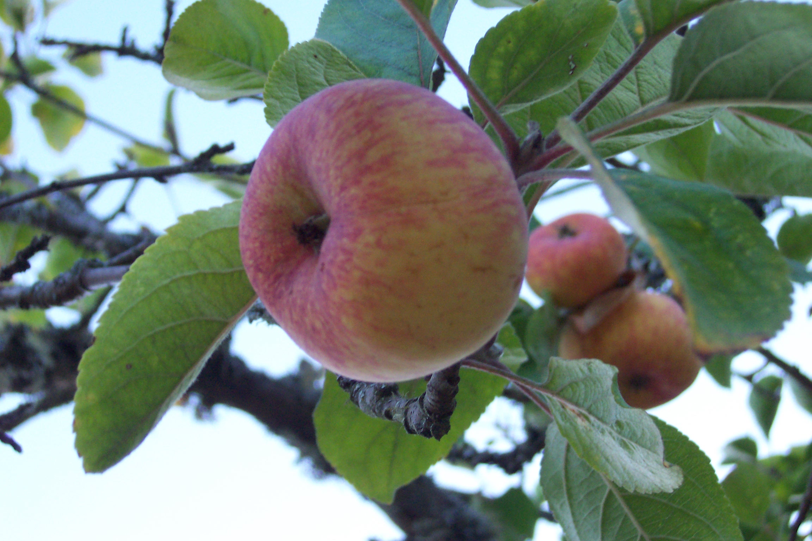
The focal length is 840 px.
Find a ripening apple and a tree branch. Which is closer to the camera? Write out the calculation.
Ripening apple: pixel (383, 232), depth: about 16.3 cm
Tree branch: pixel (409, 409), depth: about 21.0 cm
Compare the depths: 16.3 < 21.0
Closer: ripening apple
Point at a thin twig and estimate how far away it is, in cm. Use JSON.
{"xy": [103, 49], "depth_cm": 32.4}
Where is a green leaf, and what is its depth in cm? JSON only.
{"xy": [158, 333], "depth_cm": 22.5}
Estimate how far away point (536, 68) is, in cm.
21.6
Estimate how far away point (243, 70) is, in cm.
26.4
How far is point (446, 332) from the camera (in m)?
0.168
